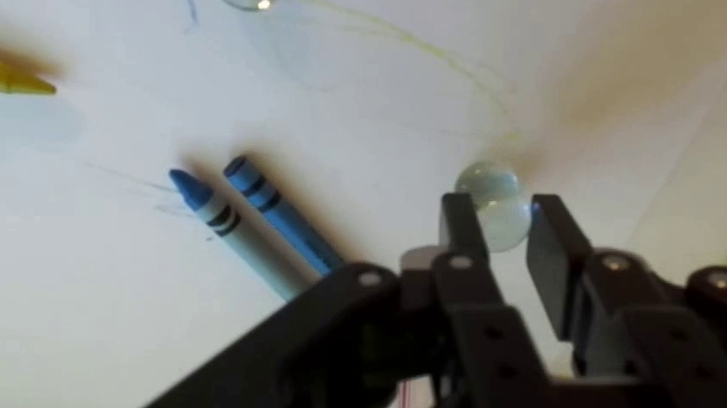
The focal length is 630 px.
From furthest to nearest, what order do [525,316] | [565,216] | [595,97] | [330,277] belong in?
[525,316] → [595,97] → [565,216] → [330,277]

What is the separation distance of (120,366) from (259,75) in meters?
0.12

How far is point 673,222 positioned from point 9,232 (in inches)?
7.85

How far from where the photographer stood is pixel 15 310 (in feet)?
0.68

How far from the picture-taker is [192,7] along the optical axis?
15.6cm

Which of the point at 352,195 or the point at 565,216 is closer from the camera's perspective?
the point at 565,216

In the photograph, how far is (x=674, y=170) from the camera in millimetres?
183

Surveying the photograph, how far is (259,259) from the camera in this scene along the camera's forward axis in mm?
188

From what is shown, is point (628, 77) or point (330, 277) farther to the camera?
point (628, 77)

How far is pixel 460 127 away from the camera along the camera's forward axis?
0.17 meters

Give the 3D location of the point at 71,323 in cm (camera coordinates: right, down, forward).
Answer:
(-9.4, 3.8, 20.9)

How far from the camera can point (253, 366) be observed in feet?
0.32

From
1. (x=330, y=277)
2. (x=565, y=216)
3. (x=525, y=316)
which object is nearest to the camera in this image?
(x=330, y=277)

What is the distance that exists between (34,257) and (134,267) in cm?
2.9

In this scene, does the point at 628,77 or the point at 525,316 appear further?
the point at 525,316

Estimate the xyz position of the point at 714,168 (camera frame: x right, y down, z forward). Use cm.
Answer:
(10.3, -1.0, 18.2)

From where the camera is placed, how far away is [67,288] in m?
0.20

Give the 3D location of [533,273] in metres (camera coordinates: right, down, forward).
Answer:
(0.045, 0.018, 0.167)

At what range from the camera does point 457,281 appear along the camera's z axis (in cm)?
12.1

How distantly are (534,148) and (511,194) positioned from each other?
0.01 metres

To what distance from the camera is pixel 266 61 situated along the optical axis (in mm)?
164

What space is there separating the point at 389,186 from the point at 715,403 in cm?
11.3
